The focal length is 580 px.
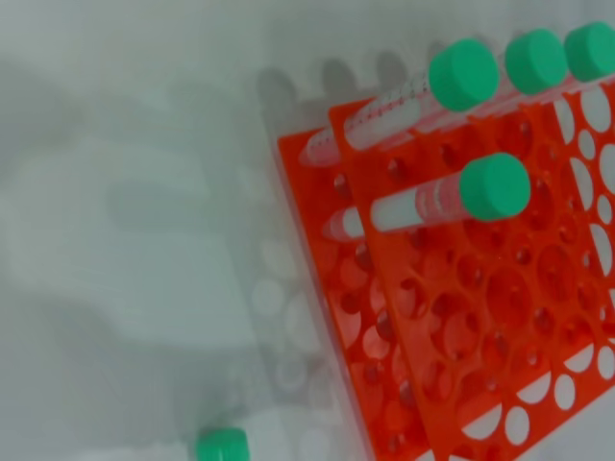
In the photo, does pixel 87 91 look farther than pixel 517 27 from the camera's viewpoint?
No

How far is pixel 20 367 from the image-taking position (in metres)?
0.220

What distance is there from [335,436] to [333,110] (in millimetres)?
155

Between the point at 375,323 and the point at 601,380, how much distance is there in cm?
11.5

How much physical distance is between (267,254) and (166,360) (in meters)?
0.066

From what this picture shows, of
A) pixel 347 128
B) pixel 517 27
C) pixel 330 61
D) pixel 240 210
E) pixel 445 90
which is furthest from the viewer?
pixel 517 27

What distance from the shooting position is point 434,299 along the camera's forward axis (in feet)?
0.812

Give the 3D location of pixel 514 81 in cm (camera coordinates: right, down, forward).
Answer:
(7.5, -5.4, 20.9)

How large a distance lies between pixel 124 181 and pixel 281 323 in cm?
9.6

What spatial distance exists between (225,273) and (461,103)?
0.130 metres

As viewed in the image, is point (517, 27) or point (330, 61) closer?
point (330, 61)

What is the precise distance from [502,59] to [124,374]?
18.8 centimetres

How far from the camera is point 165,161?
25.7 centimetres

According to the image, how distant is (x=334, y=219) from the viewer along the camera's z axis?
0.868 feet

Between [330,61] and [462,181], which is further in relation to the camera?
[330,61]

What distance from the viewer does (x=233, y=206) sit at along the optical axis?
0.270 meters

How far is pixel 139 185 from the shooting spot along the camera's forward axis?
25.0 centimetres

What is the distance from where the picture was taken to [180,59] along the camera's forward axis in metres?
0.268

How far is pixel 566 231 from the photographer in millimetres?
316

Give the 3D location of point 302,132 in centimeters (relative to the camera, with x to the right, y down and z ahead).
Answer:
(0.1, -4.8, 27.7)

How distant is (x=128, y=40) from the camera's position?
0.837 ft

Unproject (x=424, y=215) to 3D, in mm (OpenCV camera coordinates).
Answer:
(45, -6, 213)

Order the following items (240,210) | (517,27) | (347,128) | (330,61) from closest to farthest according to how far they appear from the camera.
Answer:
(347,128)
(240,210)
(330,61)
(517,27)
